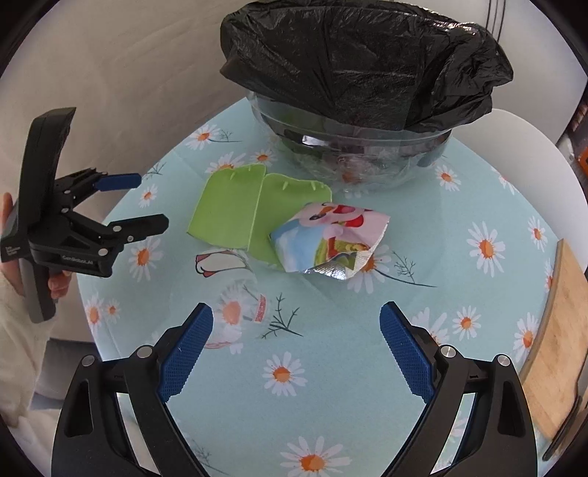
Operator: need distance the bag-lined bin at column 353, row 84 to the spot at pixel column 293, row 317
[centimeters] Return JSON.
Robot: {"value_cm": 18.6}
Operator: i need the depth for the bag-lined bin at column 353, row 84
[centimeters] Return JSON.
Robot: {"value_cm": 10.4}
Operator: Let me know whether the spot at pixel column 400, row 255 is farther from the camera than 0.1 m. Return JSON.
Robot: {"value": true}
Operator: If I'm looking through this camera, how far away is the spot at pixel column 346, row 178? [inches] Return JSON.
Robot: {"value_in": 8.0}
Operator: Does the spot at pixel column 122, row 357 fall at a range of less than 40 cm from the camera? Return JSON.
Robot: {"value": true}
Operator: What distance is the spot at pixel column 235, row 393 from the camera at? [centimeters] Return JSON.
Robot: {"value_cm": 17.3}
